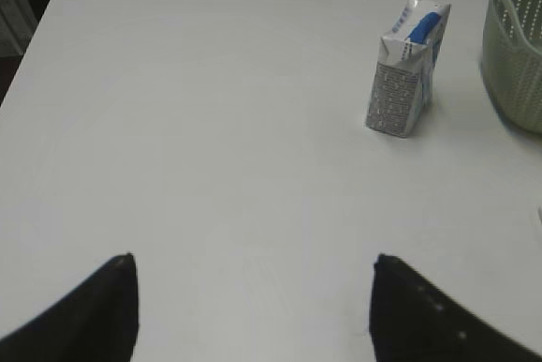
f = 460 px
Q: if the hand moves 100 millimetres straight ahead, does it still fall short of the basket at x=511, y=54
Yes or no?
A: yes
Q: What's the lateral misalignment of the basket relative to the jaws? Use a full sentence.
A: The left/right gap between the gripper fingers and the basket measures 216 millimetres to the right.
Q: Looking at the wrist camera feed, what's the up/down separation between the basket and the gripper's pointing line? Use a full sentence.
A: To line the gripper up with the basket in its own frame, it must move 26 millimetres up.
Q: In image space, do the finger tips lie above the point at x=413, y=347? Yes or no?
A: Yes.
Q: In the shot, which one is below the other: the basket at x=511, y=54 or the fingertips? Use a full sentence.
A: The fingertips appear below the basket at x=511, y=54 in the shot.
